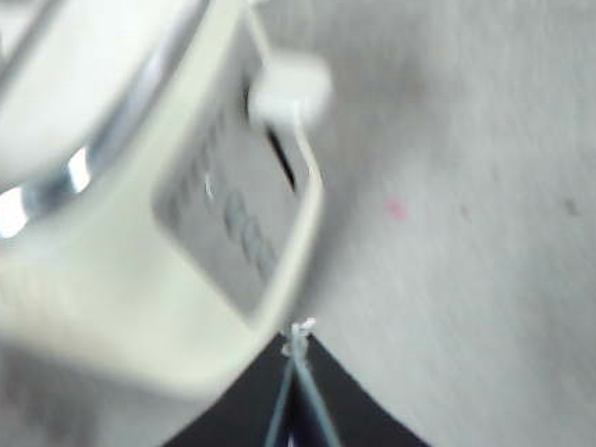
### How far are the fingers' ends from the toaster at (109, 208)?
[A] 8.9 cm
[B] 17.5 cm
A

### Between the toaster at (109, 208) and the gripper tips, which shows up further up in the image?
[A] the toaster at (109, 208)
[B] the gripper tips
A

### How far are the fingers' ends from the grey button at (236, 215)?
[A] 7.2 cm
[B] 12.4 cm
B

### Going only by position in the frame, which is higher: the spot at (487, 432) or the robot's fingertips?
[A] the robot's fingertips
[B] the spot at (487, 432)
A

